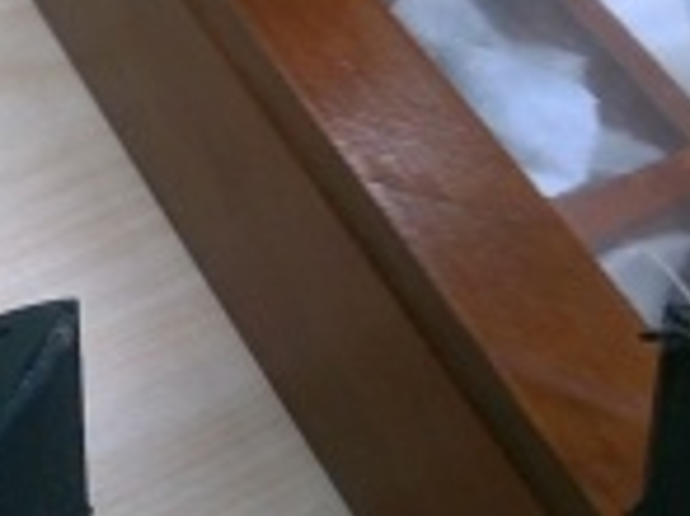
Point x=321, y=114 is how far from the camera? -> 14.1 cm.
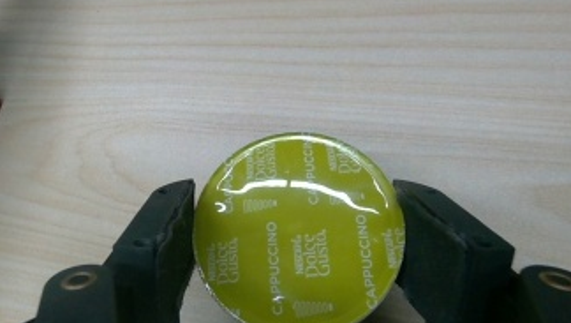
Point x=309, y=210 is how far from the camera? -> 8.2 cm.
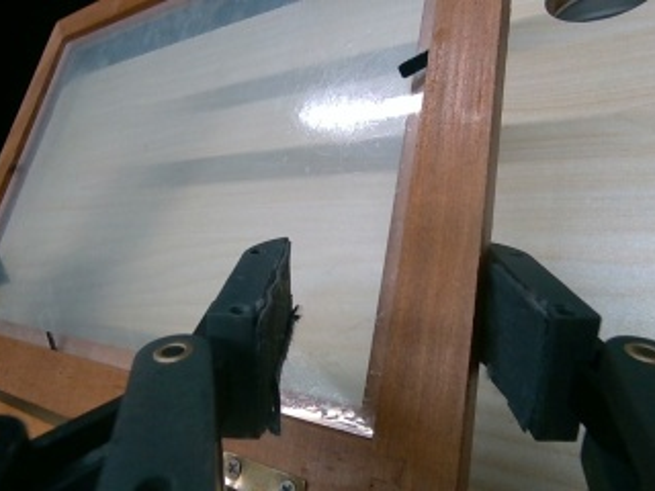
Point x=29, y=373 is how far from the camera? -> 17.1 cm.
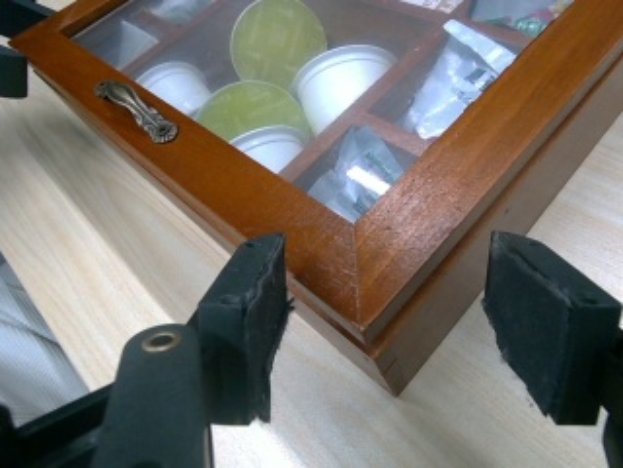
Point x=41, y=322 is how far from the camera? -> 30.5 cm.
